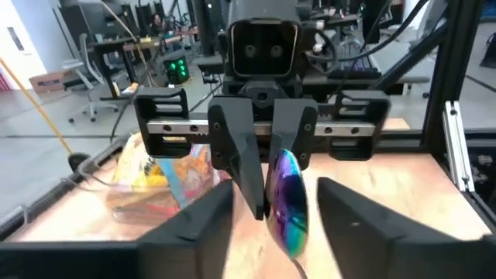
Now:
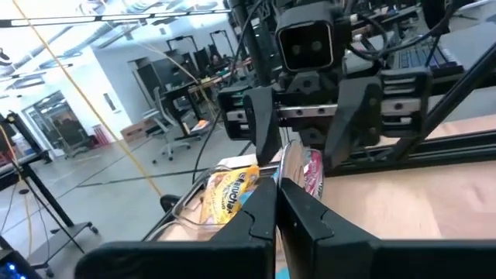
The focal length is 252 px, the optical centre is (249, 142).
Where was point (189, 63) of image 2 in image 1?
[128, 17]
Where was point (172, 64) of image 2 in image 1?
[106, 12]
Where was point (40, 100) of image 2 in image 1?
out of view
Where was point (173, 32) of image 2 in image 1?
out of view
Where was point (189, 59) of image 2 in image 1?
[129, 11]
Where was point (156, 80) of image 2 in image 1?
[83, 26]
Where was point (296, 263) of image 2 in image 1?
on the gripper
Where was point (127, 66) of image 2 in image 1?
[47, 1]
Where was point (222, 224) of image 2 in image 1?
[137, 189]
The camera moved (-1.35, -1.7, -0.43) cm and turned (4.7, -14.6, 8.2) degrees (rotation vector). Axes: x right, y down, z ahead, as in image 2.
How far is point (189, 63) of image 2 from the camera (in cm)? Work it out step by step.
Same point in image 1: (128, 17)
Lens distortion: small
Without the rotation = (128, 17) rotated by (-4.7, 14.6, -8.2) degrees = (189, 63)
Parallax in x = 189 - 189 = 0 px, too small to triangulate
Depth ≈ 503.6 cm
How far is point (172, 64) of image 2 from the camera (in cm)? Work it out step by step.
Same point in image 1: (106, 12)
Lens distortion: small
Without the rotation = (106, 12) rotated by (-4.7, 14.6, -8.2) degrees = (172, 63)
Parallax in y = 63 - 64 = -1 px, too small to triangulate
Depth ≈ 477.3 cm
